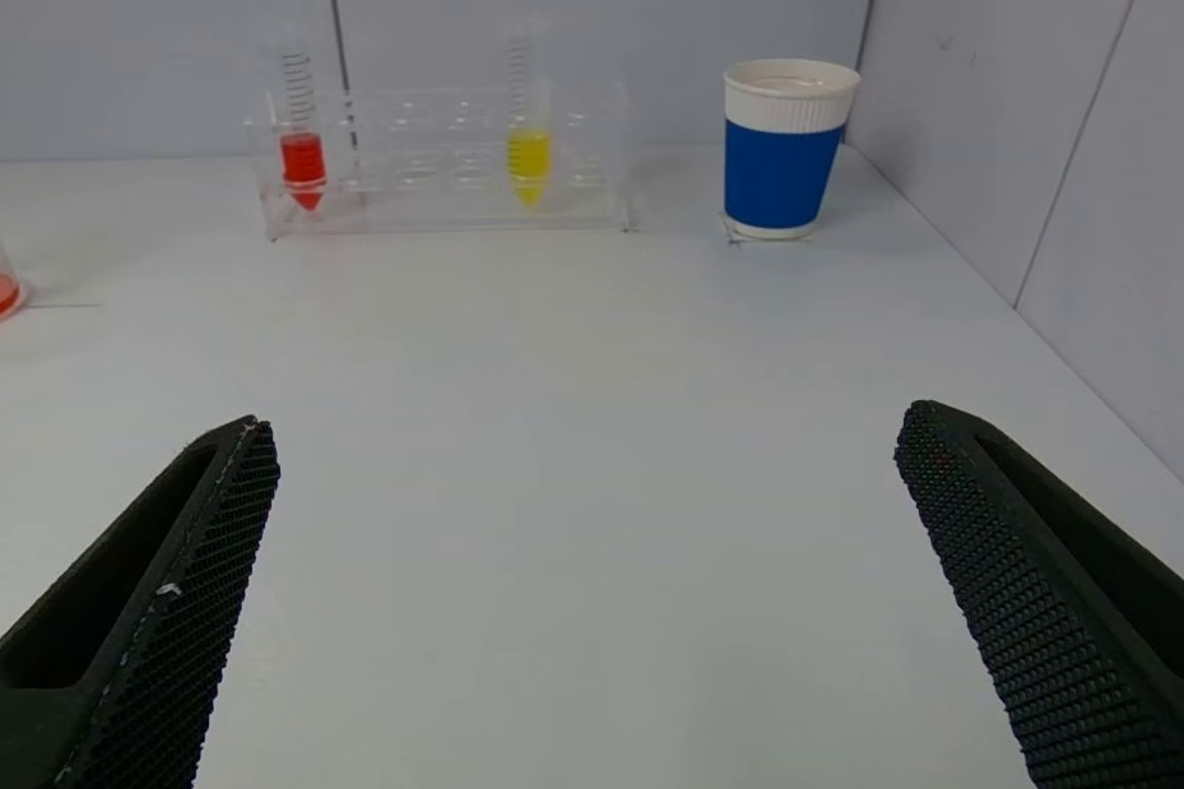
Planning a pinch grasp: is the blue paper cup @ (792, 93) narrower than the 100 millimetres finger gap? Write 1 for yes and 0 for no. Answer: 1
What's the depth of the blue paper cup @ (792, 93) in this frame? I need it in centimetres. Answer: 45.7 centimetres
